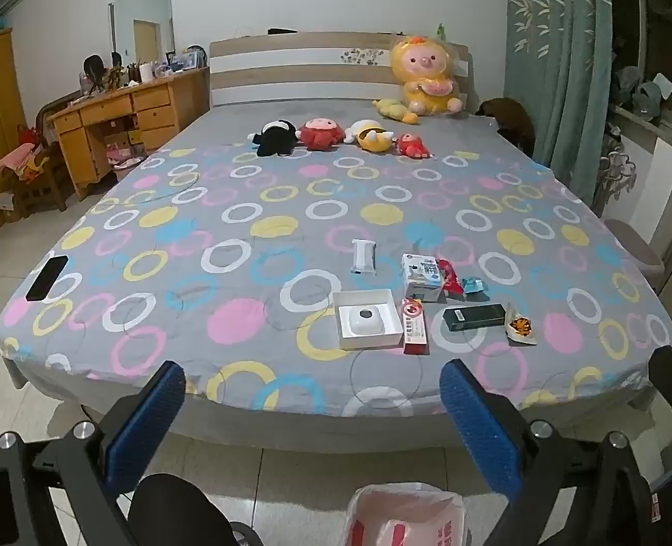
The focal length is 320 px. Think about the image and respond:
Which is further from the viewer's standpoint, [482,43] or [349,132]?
[482,43]

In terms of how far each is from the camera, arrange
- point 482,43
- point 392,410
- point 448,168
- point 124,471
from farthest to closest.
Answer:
point 482,43
point 448,168
point 392,410
point 124,471

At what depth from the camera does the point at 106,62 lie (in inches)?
64.39

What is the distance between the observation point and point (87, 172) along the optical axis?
1.734 metres

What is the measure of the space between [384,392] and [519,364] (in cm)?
23.5

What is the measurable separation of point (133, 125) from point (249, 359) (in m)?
2.143

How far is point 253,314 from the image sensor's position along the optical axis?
519 mm

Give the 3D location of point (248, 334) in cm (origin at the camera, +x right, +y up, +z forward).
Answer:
(-13.9, -9.9, 48.6)

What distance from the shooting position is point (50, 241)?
146.8 cm

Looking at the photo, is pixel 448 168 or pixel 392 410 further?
pixel 448 168

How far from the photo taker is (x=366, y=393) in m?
0.418

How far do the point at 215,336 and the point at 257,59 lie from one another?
2003 mm

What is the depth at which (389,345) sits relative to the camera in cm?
47.6

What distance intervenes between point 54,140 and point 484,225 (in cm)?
296.4

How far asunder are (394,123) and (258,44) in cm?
110.5

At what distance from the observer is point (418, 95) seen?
5.282 feet

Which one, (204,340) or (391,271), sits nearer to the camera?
(204,340)

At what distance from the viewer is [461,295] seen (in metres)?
0.570

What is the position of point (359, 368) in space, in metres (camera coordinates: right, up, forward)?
(0.035, -0.137, 0.444)

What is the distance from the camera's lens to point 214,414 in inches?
16.88

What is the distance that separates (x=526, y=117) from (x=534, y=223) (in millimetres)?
1249

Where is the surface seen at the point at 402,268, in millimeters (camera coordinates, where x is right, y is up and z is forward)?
(131, 9, 623)

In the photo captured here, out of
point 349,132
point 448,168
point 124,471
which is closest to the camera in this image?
point 124,471
